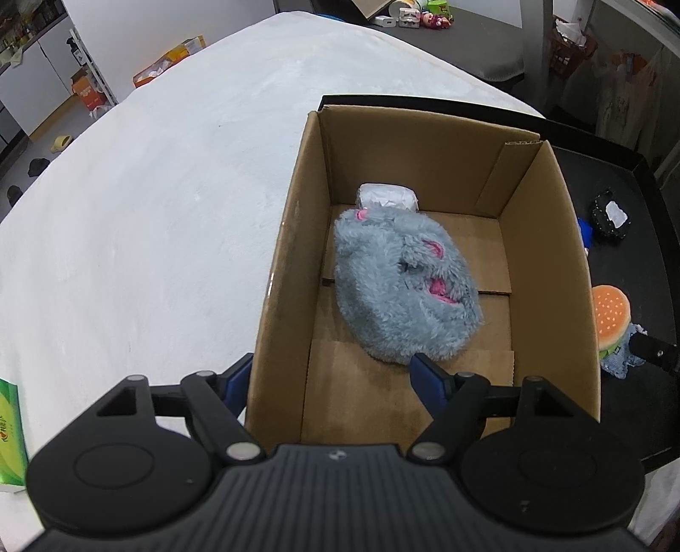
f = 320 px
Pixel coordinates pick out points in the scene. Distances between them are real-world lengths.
Q: Distance between the spot at x=179, y=167 and the spot at x=168, y=335 please
Tell me briefly.
A: 18.4 cm
Q: From the camera, how far is the spot at x=168, y=335? Answer in a sentence.
A: I'd estimate 21.4 cm.
Q: How much farther away does the spot at x=331, y=394 sit than the spot at x=450, y=474? Answer in a sentence.
A: It's 13.1 cm deeper.
